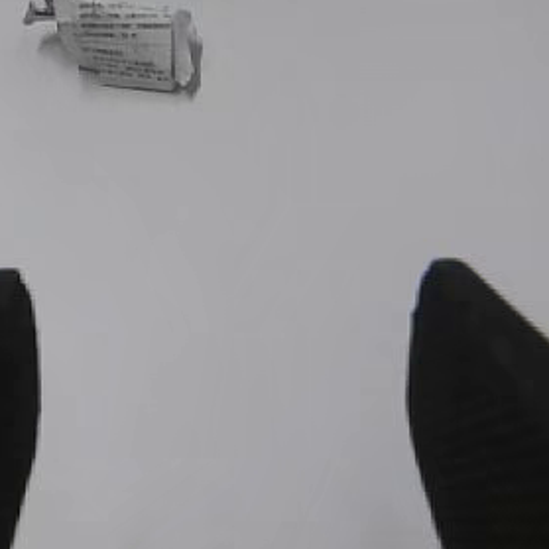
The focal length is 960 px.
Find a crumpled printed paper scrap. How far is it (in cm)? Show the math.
Position in the image: (115, 40)
Endpoints: (56, 32), (199, 58)
Span in pixels = √((199 - 56)² + (58 - 32)²) = 145 px
Actual span ≈ 6.6 cm
Depth = focal length · actual span / span in pixels = 960 · 6.6 / 145 = 43.7 cm
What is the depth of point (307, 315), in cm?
37.7
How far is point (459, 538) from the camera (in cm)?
10.4
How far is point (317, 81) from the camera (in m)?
0.451
